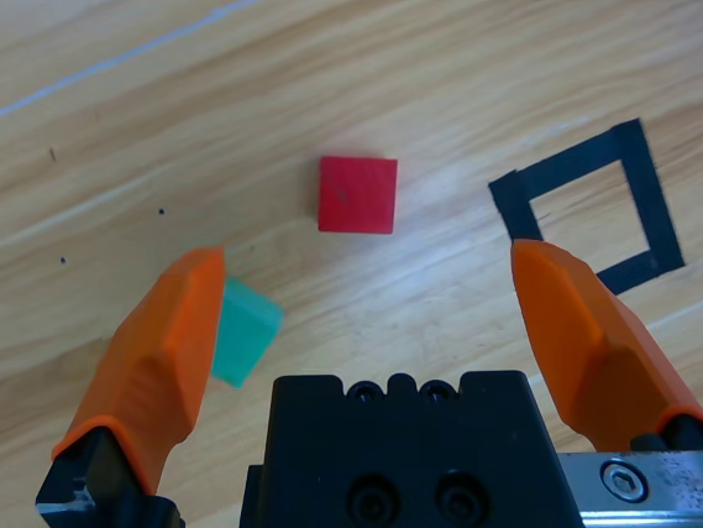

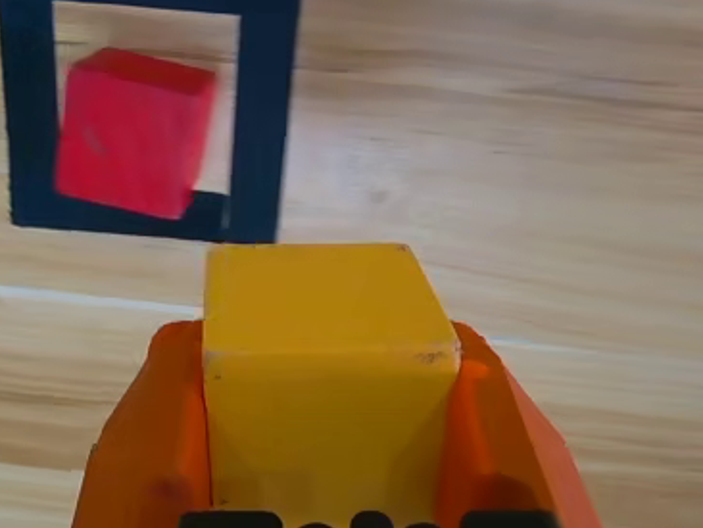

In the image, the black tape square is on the left.
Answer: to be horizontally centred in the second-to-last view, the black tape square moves left.
